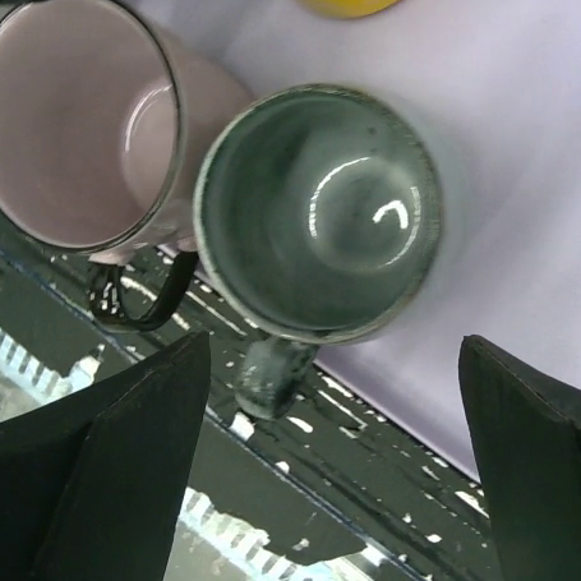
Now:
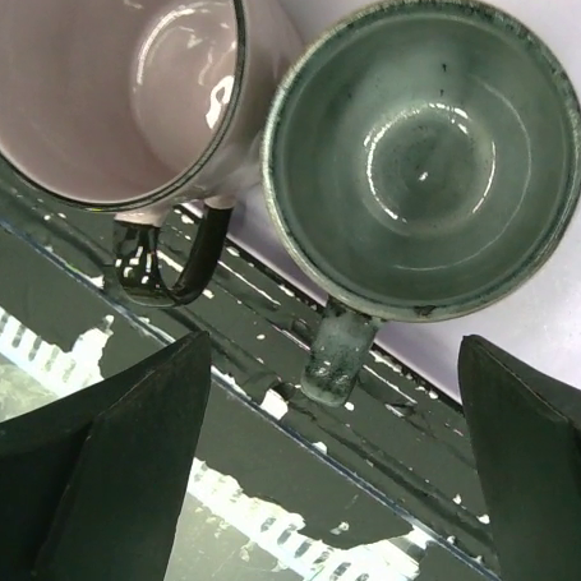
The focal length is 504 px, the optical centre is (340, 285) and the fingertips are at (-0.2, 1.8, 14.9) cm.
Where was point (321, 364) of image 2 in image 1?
[259, 383]
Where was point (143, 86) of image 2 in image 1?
[130, 151]
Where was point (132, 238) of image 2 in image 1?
[102, 275]
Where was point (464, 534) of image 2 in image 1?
[415, 553]
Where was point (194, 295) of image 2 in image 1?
[157, 324]
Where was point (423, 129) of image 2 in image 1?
[359, 183]
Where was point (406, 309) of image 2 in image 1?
[311, 333]
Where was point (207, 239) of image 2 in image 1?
[176, 277]
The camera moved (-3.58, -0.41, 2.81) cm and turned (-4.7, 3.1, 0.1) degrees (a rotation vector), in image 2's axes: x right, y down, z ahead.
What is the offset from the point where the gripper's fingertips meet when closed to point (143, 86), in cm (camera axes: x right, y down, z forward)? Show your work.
In image 1: (130, 151)
Lens distortion: small
Corrected for the turn = (130, 151) rotated by (4.7, -3.1, -0.1) degrees = (91, 102)
Parallax in x = 91 - 143 = -52 px
Pixels from centre = 91 - 340 = -249 px
Depth = (focal length * move right - pixels from centre * move ahead) / parallax = (504 * (-3.58) - (-249) * 2.81) / (-52) = (-1804.32 - (-699.69)) / (-52) = -1104.63 / (-52) = 21.2 cm
Right of the camera ≈ -8.4 cm
Down from the camera ≈ -8.5 cm
From the fingertips = (right, down, depth) - fingertips = (-8.4, -8.5, 21.2) - (-0.2, 1.8, 14.9) = (-8.2, -10.3, 6.3) cm
Would closing now pinch that exact spot? no
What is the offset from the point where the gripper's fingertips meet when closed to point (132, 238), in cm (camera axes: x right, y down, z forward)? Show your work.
In image 1: (102, 275)
Lens distortion: small
Corrected for the turn = (102, 275) rotated by (4.7, -3.1, -0.1) degrees = (66, 233)
Parallax in x = 66 - 132 = -66 px
Pixels from centre = 66 - 340 = -274 px
Depth = (focal length * move right - pixels from centre * move ahead) / parallax = (504 * (-3.58) - (-274) * 2.81) / (-66) = (-1804.32 - (-769.94)) / (-66) = -1034.38 / (-66) = 15.7 cm
Right of the camera = (x - centre x) * depth / focal length = (132 - 340) * 15.7 / 504 = -6.5 cm
Down from the camera = (y - centre y) * depth / focal length = (238 - 285) * 15.7 / 504 = -1.5 cm
From the fingertips = (right, down, depth) - fingertips = (-6.5, -1.5, 15.7) - (-0.2, 1.8, 14.9) = (-6.3, -3.3, 0.8) cm
Would closing now pinch that exact spot? no
